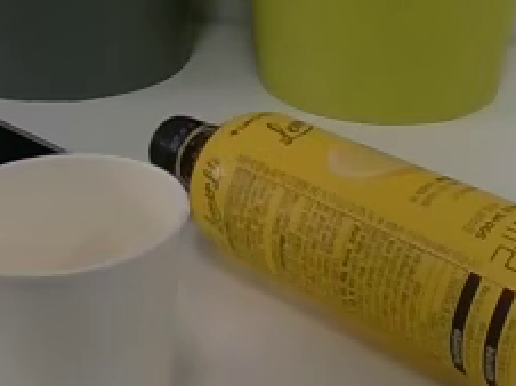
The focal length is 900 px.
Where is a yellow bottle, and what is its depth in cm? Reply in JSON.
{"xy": [487, 295], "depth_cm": 28.9}
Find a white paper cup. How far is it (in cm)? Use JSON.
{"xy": [67, 300], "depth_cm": 23.5}
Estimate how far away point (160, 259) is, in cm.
25.0
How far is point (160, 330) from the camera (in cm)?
26.7
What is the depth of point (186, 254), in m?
0.397
